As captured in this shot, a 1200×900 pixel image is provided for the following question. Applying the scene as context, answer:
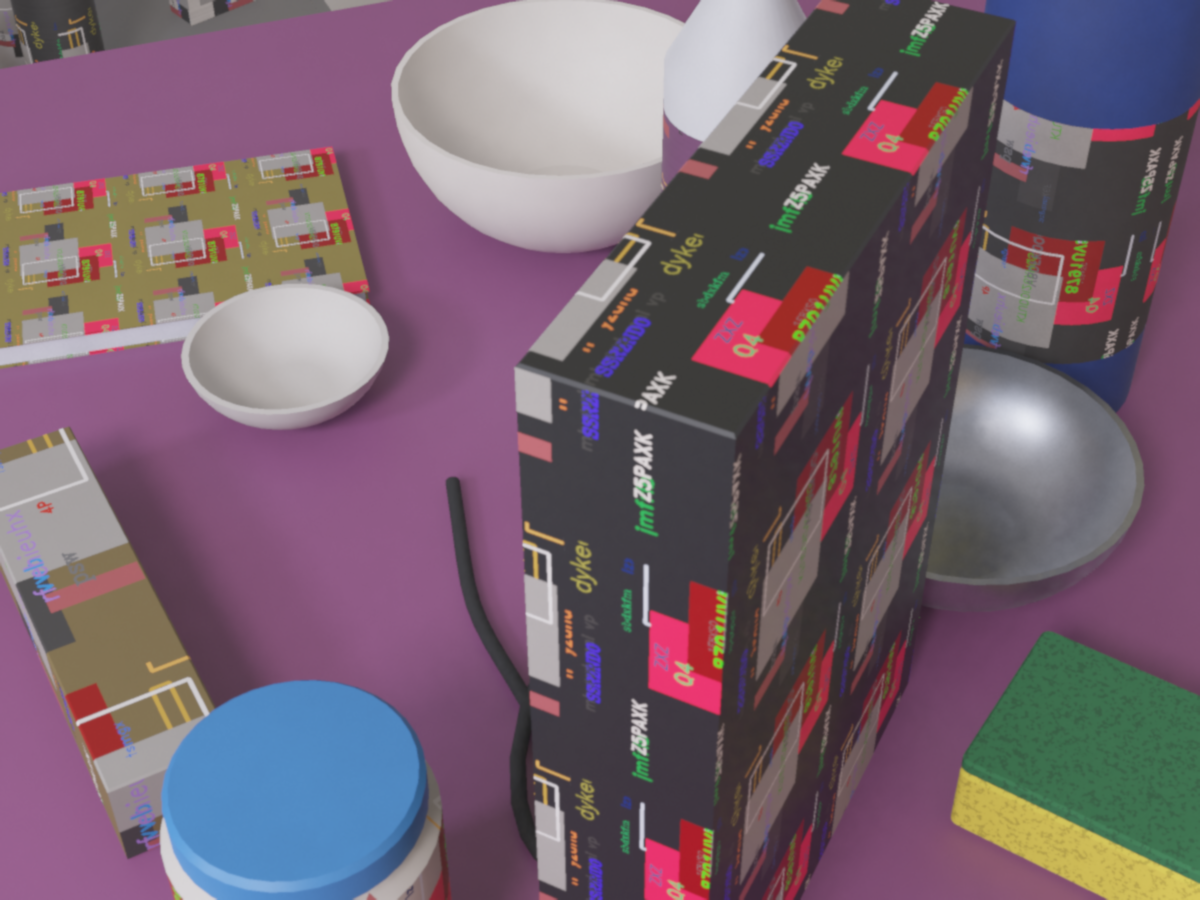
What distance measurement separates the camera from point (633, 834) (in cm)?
49.9

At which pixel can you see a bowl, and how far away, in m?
[285,355], 0.844 m

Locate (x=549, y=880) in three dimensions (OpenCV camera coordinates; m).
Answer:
(-0.014, 0.123, 0.534)

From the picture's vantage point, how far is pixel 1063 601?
735mm

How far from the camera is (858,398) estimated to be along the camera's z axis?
480 mm

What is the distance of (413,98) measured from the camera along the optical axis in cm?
91.1

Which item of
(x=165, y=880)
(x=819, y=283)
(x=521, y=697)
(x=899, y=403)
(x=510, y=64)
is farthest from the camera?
(x=510, y=64)

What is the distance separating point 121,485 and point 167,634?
0.439 ft

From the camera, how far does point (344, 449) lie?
0.803 metres

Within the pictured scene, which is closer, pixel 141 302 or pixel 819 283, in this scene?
pixel 819 283

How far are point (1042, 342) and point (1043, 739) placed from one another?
0.656 ft

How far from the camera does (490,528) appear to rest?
767 millimetres

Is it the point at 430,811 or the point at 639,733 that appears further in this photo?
the point at 430,811

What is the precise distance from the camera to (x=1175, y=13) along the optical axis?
67.2 centimetres

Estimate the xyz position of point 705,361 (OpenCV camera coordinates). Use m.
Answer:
(0.023, -0.019, 0.406)

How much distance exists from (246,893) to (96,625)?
0.652 ft

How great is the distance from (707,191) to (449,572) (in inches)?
12.89

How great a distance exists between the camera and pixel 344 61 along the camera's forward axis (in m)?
1.039
